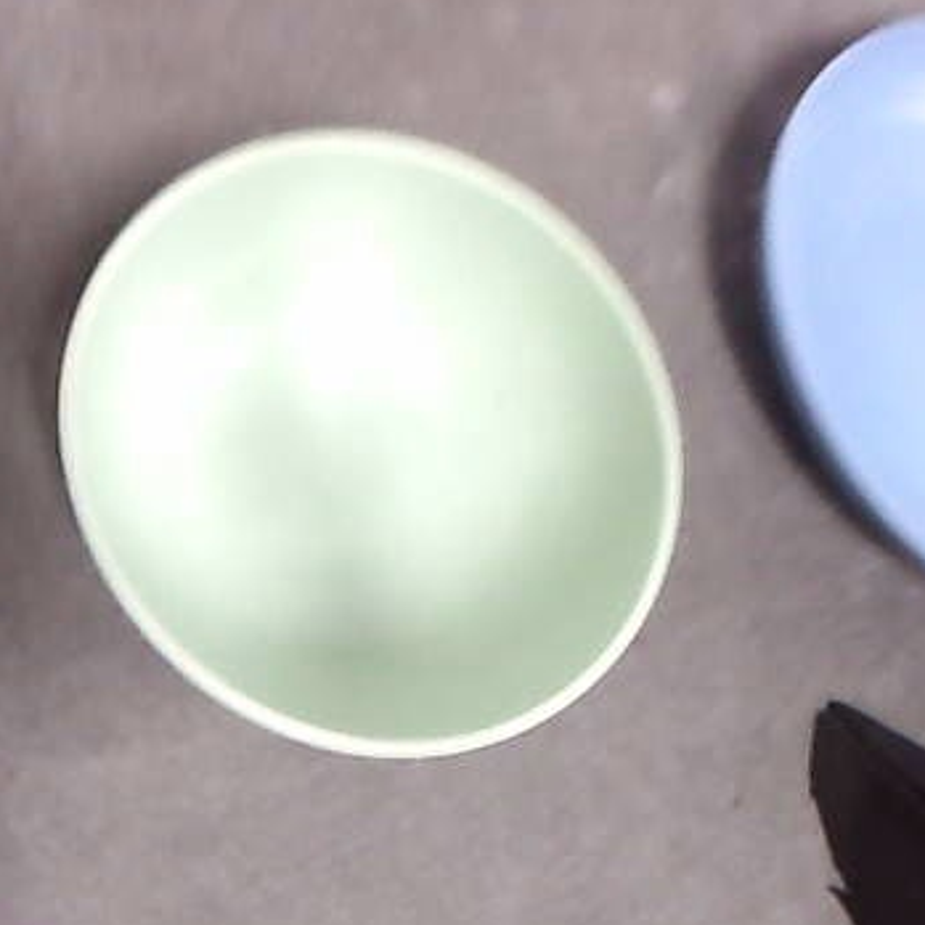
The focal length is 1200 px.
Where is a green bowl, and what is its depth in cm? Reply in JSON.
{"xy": [372, 446], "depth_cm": 30.9}
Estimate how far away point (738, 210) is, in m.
0.37
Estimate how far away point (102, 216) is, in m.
0.30
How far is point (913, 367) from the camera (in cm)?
36.8
